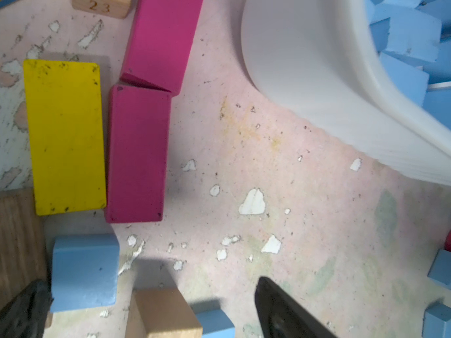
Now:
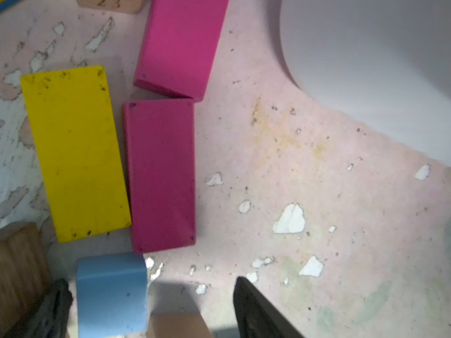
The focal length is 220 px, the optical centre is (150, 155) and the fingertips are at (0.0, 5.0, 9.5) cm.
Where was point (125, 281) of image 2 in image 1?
[98, 256]
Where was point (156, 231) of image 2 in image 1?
[128, 206]
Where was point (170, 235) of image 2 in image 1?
[140, 210]
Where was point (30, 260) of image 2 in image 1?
[16, 226]
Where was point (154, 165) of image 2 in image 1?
[136, 147]
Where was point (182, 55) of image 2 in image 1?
[162, 54]
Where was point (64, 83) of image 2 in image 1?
[62, 72]
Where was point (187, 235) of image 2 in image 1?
[156, 211]
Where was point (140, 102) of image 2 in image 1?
[126, 87]
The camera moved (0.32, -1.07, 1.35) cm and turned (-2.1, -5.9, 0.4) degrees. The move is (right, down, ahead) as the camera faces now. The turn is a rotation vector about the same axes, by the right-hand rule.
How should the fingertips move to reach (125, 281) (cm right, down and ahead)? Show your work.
Match in image 1: (98, 256)
Lens distortion: small
Without the rotation = (98, 256) rotated by (2.1, 5.9, -0.4) degrees = (123, 245)
Disparity in y = 245 - 281 = -36 px
Pixels from centre = 245 - 155 = 90 px
Depth = (focal length * move down - pixels from centre * move ahead) / disparity = (220 * (-1.07) - 90 * 1.35) / (-36) = (-235.4 - 121.5) / (-36) = -356.9 / (-36) = 9.9 cm
Right of the camera ~ -1.1 cm
Down from the camera ~ 5.3 cm
Offset = (right, down, depth) - fingertips = (-1.1, 5.3, 9.9) - (0.0, 5.0, 9.5) = (-1.1, 0.3, 0.4) cm
Between the fingers? yes
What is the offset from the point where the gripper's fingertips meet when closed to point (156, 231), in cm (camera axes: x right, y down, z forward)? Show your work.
Match in image 1: (128, 206)
Lens distortion: small
Without the rotation = (128, 206) rotated by (2.1, 5.9, -0.4) degrees = (151, 197)
Disparity in y = 197 - 231 = -34 px
Pixels from centre = 197 - 155 = 42 px
Depth = (focal length * move down - pixels from centre * move ahead) / disparity = (220 * (-1.07) - 42 * 1.35) / (-34) = (-235.4 - 56.7) / (-34) = -292.1 / (-34) = 8.6 cm
Right of the camera ~ 0.2 cm
Down from the camera ~ 2.8 cm
Offset = (right, down, depth) - fingertips = (0.2, 2.8, 8.6) - (0.0, 5.0, 9.5) = (0.2, -2.2, -0.9) cm
Between the fingers? no
